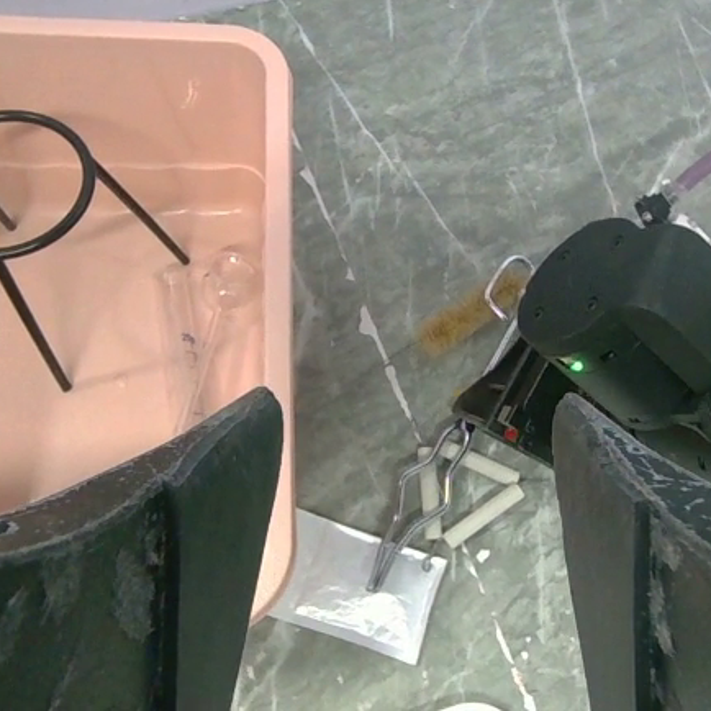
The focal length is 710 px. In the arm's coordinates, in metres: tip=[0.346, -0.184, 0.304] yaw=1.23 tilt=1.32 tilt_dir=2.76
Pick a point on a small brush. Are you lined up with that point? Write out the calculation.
Small brush: pixel (449, 326)
Spot straight below the gripper: (356, 558)
Gap right in the image ≈ 0.054 m
Gap up in the image ≈ 0.151 m
Image right, in the arm's axes = (cos(yaw), sin(yaw)) = (cos(1.23), sin(1.23)) = (0.334, 0.942)
Image up, in the arm's axes = (-sin(yaw), cos(yaw)) = (-0.942, 0.334)
Move = gap right · image right + gap up · image up = 0.054 · (0.334, 0.942) + 0.151 · (-0.942, 0.334) = (-0.124, 0.101) m
Goal = tip + move = (0.346, -0.184) + (-0.124, 0.101) = (0.222, -0.083) m
Length of the move = √((-0.124)² + 0.101²) = 0.160 m
Lined up (within 0.02 m)? 0.160 ≥ 0.02, so no
